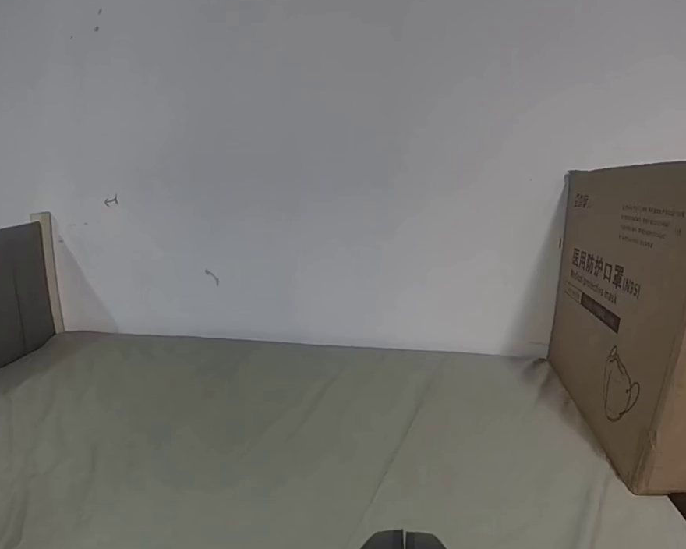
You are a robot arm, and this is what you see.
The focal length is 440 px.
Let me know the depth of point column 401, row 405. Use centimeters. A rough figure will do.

82 centimeters

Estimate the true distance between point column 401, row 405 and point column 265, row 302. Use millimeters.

533 millimeters

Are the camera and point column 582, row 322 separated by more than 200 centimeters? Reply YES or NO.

NO

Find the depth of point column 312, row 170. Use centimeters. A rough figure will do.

112 centimeters

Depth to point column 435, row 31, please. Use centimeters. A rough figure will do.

101 centimeters

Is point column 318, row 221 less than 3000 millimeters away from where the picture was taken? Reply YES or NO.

YES

